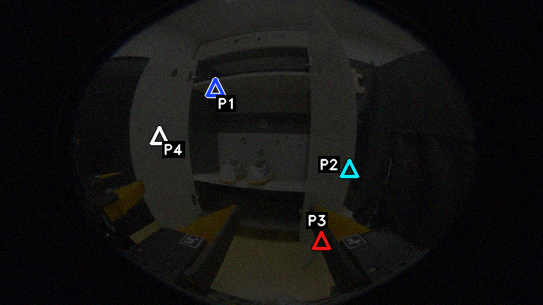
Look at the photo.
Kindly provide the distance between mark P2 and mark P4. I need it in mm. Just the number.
507
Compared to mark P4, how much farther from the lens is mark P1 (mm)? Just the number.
167
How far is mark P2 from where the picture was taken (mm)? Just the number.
164
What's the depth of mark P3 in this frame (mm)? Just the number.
93
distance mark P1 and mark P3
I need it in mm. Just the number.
654
